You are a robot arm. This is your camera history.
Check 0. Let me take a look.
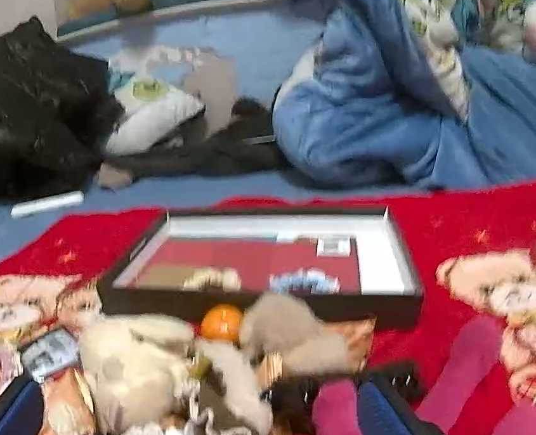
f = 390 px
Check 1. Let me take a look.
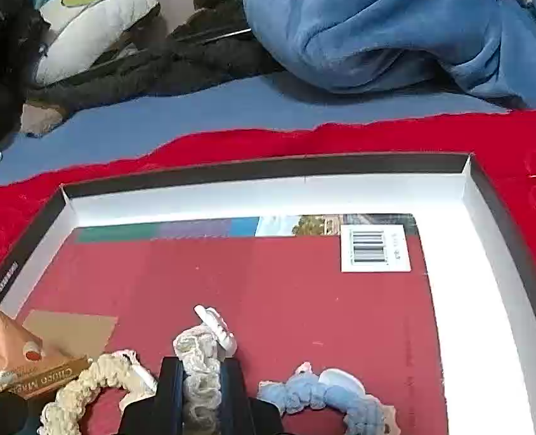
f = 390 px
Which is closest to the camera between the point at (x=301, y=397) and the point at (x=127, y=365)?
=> point at (x=301, y=397)
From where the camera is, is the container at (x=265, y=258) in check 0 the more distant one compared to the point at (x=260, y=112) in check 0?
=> No
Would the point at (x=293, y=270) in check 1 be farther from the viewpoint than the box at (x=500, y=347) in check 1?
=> Yes
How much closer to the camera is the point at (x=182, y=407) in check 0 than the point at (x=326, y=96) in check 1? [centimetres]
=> 25.6
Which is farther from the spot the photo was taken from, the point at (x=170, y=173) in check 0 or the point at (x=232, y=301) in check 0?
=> point at (x=170, y=173) in check 0
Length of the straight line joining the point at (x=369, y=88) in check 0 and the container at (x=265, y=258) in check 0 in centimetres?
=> 44.7
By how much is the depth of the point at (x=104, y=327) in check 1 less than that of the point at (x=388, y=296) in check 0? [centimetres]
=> 11.3
